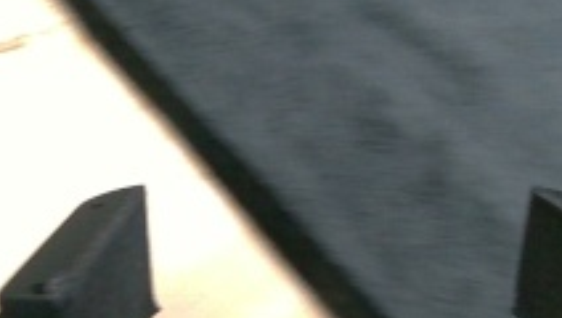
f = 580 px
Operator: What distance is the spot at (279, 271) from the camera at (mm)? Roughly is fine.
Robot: 150
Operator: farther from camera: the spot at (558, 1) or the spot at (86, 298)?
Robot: spot at (558, 1)
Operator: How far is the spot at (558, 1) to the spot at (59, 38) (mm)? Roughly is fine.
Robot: 187
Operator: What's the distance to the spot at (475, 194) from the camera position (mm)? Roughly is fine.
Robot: 171
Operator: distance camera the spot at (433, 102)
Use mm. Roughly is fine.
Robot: 190
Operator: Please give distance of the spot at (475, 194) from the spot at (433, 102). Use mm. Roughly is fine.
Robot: 36
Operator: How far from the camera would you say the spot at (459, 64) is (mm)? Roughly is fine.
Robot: 202
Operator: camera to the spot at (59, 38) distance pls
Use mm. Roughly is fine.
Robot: 186
